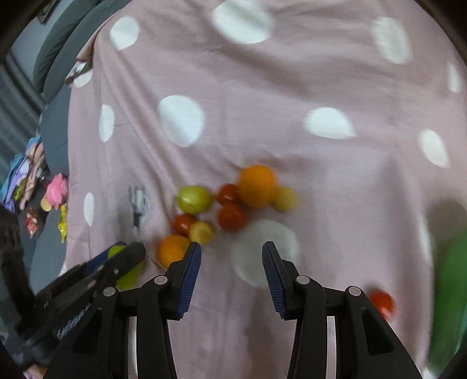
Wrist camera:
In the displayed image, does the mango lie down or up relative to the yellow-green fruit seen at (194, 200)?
Down

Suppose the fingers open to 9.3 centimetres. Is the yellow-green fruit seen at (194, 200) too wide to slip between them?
No

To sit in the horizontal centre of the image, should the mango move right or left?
Right

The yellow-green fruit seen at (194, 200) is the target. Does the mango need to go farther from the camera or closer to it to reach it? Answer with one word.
Farther

